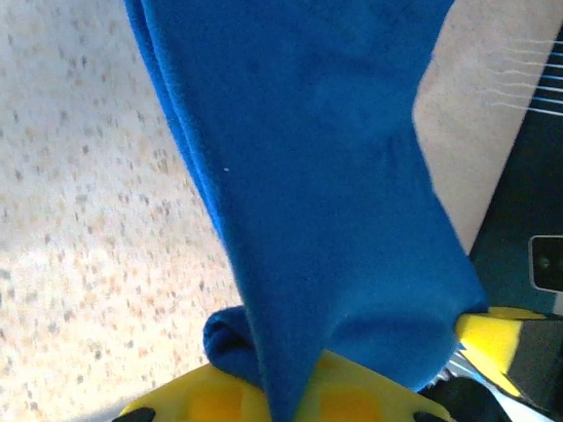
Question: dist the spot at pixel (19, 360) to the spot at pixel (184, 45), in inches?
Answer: That's roughly 5.6 inches.

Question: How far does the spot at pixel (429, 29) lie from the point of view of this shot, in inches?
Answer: That's 12.2 inches.

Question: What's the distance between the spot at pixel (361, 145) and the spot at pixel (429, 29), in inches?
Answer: My estimate is 5.7 inches.

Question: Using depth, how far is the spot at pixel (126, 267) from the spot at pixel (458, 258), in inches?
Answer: Roughly 8.6 inches.

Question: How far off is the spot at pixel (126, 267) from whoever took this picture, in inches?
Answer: Close to 7.2 inches.

